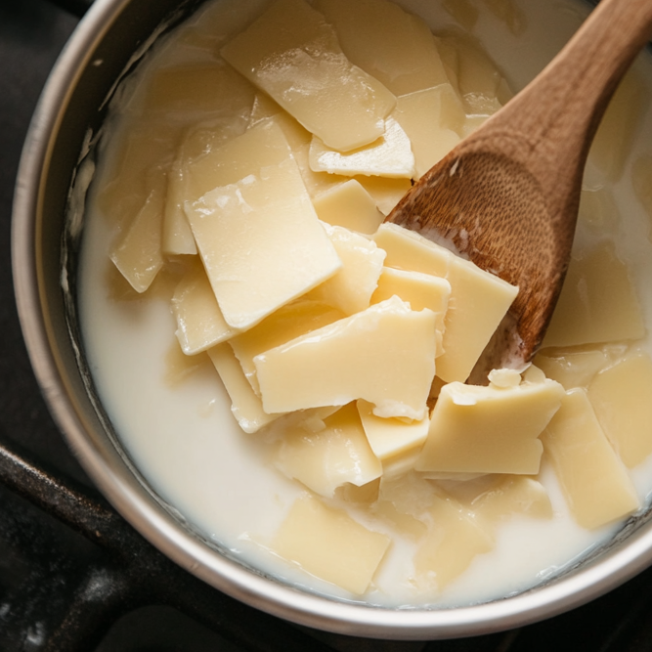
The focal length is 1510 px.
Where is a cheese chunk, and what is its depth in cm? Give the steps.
Location: (257, 228)
Edges: (246, 134), (267, 315)
Span in the image = √((267 − 246)² + (315 − 134)²) = 182 px
Physical span ≈ 4.2 cm
Distance = focal length × physical span ÷ span in the image = 1510 × 4.2 ÷ 182 = 34.8 cm
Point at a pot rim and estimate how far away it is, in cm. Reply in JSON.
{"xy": [282, 590], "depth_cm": 31.7}
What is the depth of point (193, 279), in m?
0.35
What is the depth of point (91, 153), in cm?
36.1
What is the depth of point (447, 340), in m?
0.34
